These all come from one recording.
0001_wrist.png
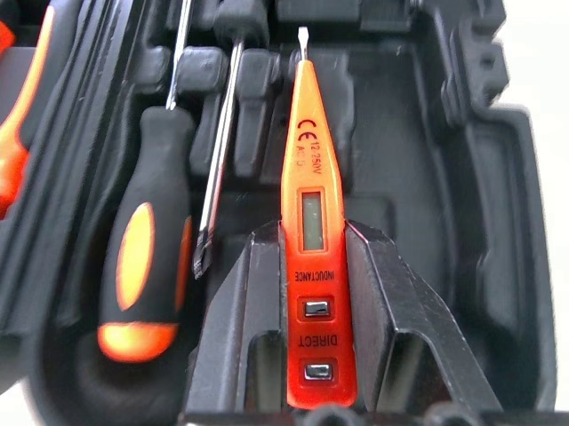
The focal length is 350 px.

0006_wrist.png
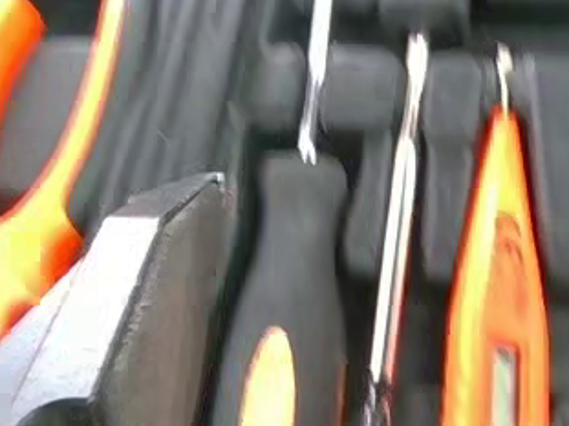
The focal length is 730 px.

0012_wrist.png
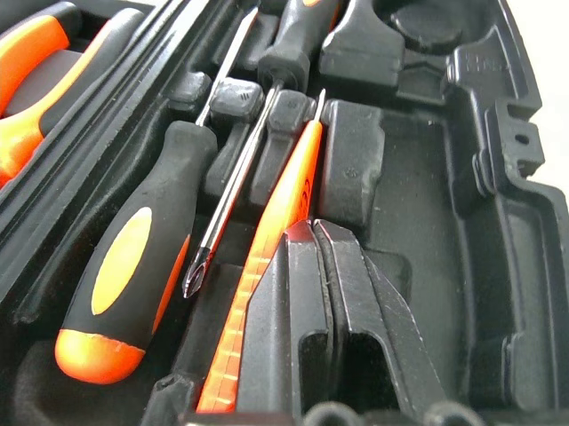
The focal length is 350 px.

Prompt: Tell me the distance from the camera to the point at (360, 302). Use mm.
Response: It's roughly 62 mm from the lens.

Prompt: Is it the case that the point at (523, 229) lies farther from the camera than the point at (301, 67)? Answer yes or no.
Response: No

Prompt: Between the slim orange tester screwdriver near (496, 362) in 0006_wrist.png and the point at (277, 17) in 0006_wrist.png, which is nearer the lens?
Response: The slim orange tester screwdriver near (496, 362) in 0006_wrist.png is closest.

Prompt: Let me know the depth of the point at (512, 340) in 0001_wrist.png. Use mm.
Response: The camera is 91 mm from the point at (512, 340) in 0001_wrist.png.

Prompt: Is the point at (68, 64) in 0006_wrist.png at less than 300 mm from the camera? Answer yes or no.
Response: Yes

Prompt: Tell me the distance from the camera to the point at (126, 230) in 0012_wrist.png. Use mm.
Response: Looks like 96 mm.

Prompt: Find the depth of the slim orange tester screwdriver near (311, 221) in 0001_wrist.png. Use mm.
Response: It's roughly 94 mm from the lens.

